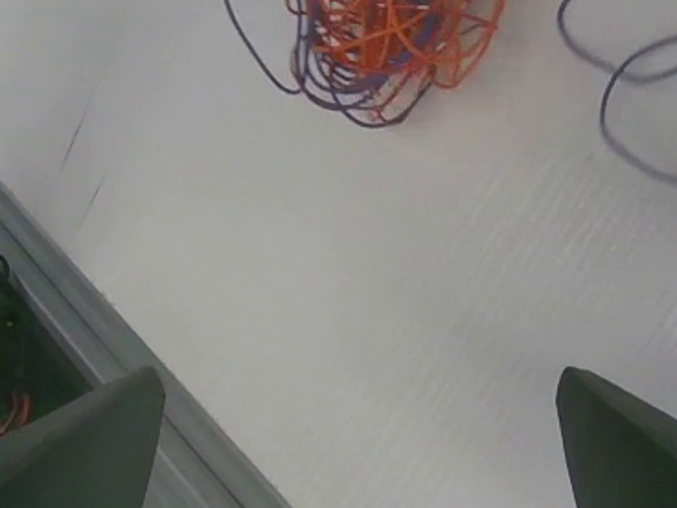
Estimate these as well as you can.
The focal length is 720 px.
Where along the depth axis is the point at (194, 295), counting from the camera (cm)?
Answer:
39 cm
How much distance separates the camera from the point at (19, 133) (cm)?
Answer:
51 cm
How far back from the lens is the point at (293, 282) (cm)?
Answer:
36 cm
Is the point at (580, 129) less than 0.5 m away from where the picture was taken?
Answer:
yes
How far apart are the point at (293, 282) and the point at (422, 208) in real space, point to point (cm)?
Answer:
8 cm
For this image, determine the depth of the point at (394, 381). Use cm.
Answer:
32 cm
